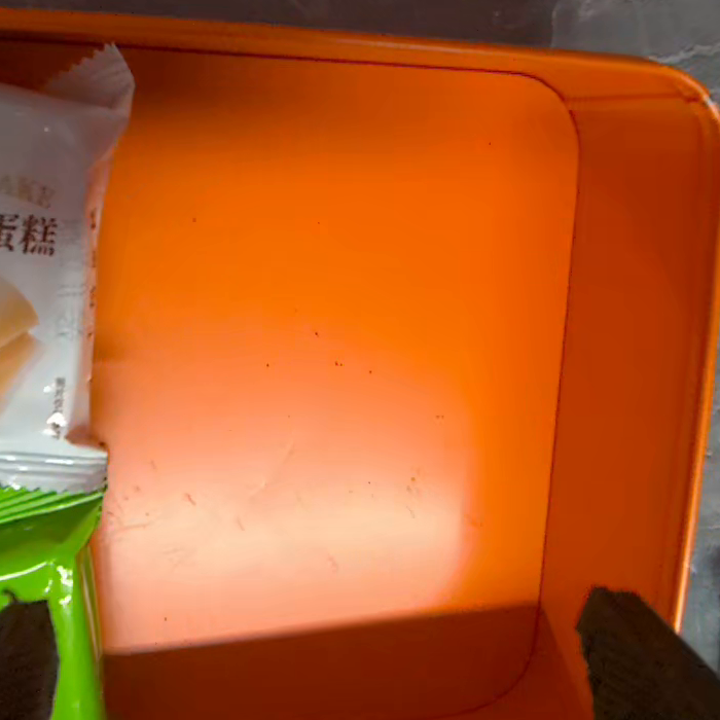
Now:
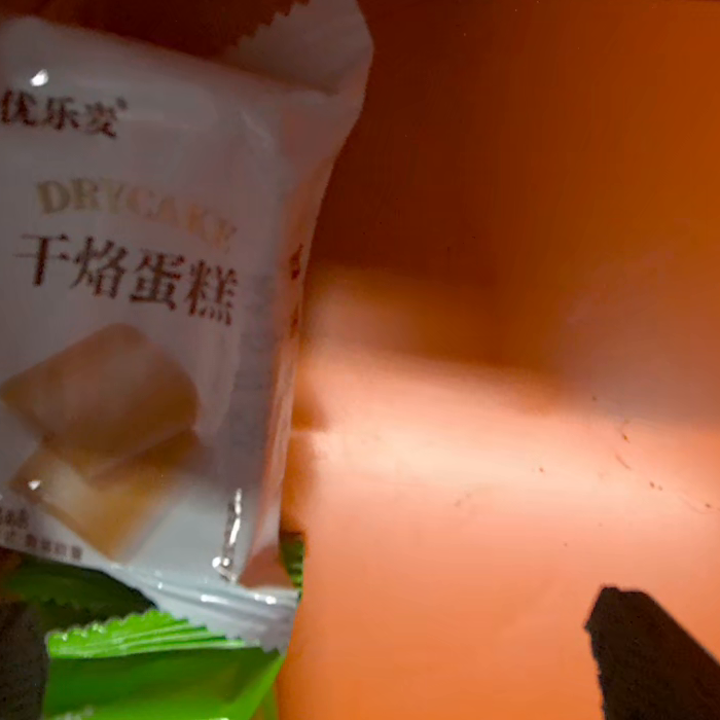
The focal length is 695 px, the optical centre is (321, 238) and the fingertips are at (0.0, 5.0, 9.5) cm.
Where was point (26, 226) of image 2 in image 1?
out of view
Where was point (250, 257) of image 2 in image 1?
[64, 209]
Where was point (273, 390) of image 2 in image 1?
[83, 297]
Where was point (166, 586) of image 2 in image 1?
[9, 457]
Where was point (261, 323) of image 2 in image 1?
[74, 251]
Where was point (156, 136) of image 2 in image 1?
out of view
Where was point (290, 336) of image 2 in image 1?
[92, 264]
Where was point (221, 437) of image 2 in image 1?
[49, 333]
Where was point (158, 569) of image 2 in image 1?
[4, 441]
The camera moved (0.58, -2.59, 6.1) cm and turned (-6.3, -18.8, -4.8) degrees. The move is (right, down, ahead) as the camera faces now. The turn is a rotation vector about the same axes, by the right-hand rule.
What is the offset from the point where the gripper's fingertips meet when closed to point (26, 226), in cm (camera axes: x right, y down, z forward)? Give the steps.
Same point in image 1: out of view, so can't triangulate
Estimated depth ≈ 9.0 cm
Right of the camera = (x - centre x) · depth / focal length = (26 - 321) · 9.0 / 695 = -3.8 cm
Down from the camera = (y - centre y) · depth / focal length = (226 - 238) · 9.0 / 695 = -0.2 cm
Offset = (right, down, depth) - fingertips = (-3.8, -0.2, 9.0) - (0.0, 5.0, 9.5) = (-3.8, -5.2, -0.5) cm
Between the fingers? no
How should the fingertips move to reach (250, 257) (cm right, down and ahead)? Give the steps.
Same point in image 1: (64, 209)
Lens distortion: small
Without the rotation = (64, 209) rotated by (6.3, 18.8, 4.8) degrees = (308, 124)
Disparity in y = 124 - 257 = -133 px
Pixels from centre = 124 - 238 = -114 px
Depth = (focal length · move down - pixels from centre · move ahead) / disparity = (695 · (-2.59) - (-114) · 6.1) / (-133) = (-1800.05 - (-695.4)) / (-133) = -1104.65 / (-133) = 8.3 cm
Right of the camera = (x - centre x) · depth / focal length = (250 - 321) · 8.3 / 695 = -0.8 cm
Down from the camera = (y - centre y) · depth / focal length = (257 - 238) · 8.3 / 695 = 0.2 cm
Offset = (right, down, depth) - fingertips = (-0.8, 0.2, 8.3) - (0.0, 5.0, 9.5) = (-0.8, -4.8, -1.2) cm
Between the fingers? no
